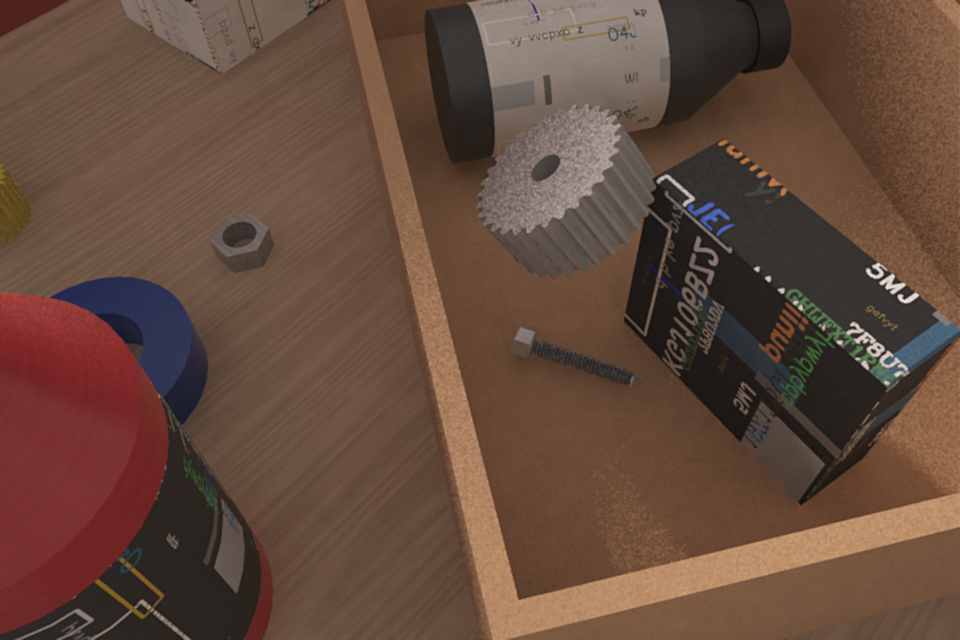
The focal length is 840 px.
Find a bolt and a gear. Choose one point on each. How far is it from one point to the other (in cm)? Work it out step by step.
Bolt: pixel (567, 357), depth: about 28.3 cm
Gear: pixel (572, 198), depth: about 22.1 cm
Difference in the image plane: about 4.5 cm
Depth difference = 28.3 - 22.1 = 6.2 cm
Total distance = sqrt(difference in the image plane^2 + depth difference^2) = sqrt(4.5^2 + 6.2^2) = 7.7 cm
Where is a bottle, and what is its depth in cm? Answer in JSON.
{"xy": [589, 61], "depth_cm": 30.6}
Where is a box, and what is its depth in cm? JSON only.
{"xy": [777, 319], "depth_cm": 22.2}
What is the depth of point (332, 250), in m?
0.325
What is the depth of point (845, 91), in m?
0.343
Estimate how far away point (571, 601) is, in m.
0.173
